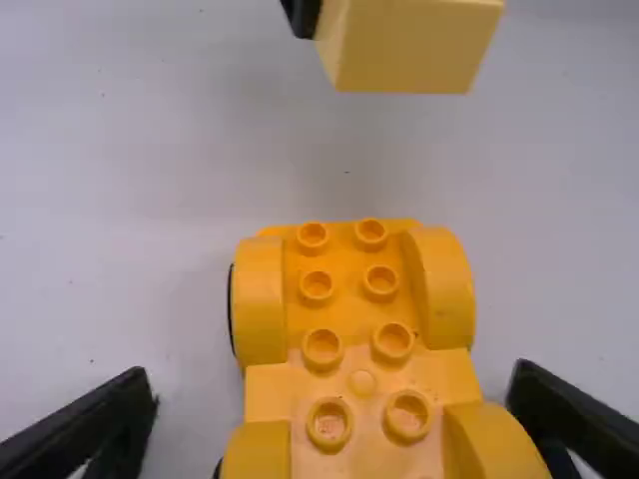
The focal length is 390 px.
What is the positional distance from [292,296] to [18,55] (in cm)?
23.7

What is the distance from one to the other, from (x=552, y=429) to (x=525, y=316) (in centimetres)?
4.9

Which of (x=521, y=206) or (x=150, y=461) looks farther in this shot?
(x=521, y=206)

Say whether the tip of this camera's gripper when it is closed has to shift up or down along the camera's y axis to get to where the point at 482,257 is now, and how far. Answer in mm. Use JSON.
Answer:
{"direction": "up", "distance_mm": 29}

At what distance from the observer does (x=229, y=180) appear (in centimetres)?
15.7

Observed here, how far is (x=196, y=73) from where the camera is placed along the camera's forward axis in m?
0.209

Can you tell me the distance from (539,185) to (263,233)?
11.6 centimetres

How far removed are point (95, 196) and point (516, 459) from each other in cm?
15.9

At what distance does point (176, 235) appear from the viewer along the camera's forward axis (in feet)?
0.456

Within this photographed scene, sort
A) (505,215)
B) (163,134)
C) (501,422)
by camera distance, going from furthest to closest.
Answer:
1. (163,134)
2. (505,215)
3. (501,422)

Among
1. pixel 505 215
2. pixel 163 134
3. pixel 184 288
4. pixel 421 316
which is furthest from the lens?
pixel 163 134

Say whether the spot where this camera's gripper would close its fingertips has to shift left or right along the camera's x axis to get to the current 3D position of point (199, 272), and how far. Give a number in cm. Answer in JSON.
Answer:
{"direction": "left", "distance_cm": 4.3}

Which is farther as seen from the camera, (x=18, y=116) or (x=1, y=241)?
(x=18, y=116)

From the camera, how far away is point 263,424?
7.8 centimetres

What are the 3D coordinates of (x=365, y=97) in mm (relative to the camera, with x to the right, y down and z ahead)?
(19, -74, 196)

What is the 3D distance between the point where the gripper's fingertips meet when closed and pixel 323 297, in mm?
21

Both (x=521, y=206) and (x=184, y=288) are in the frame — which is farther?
(x=521, y=206)

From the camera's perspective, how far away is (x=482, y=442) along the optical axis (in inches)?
2.71

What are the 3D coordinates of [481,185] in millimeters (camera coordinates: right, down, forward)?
(62, -24, 158)

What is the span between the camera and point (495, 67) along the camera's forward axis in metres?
0.219

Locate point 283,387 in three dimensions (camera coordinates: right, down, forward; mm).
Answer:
(-10, 31, 84)

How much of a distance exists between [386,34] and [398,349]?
0.067m

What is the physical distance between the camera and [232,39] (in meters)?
0.234

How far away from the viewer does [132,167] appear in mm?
161

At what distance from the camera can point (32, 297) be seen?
12.2cm

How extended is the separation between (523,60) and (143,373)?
0.812ft

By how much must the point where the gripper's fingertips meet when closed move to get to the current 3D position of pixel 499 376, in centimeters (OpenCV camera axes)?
(4.8, 0.3, 1.4)
